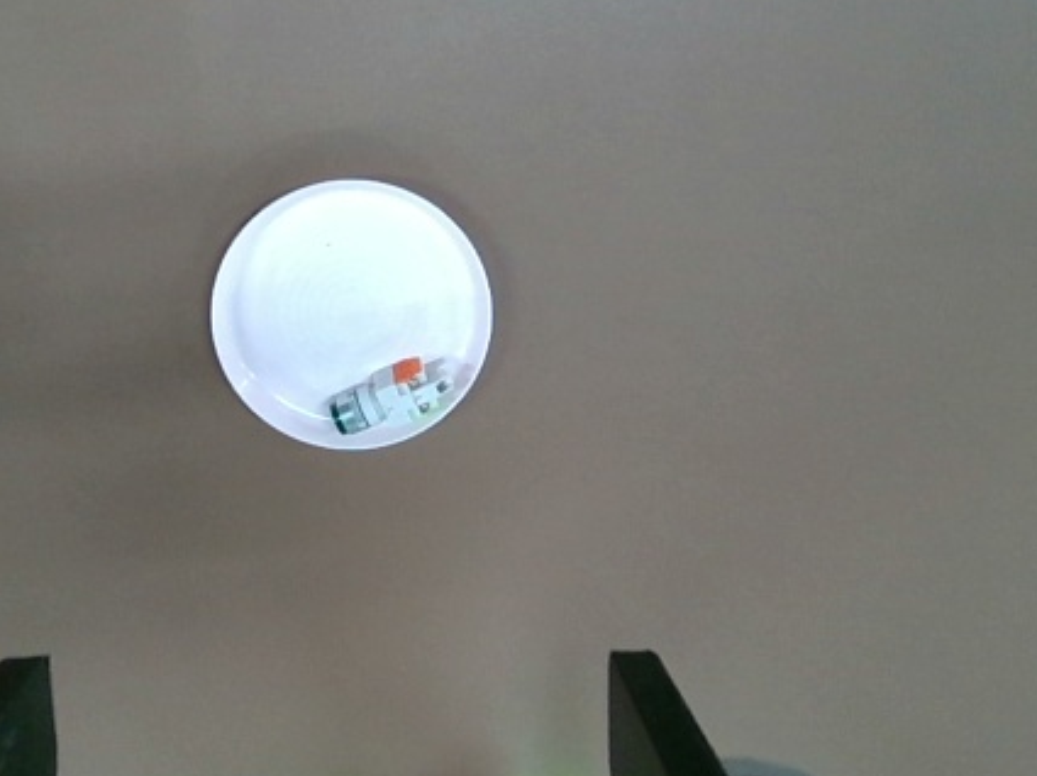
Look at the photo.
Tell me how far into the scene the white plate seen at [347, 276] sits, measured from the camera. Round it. About 0.63 meters from the camera.
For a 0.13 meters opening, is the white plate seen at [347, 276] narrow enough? no
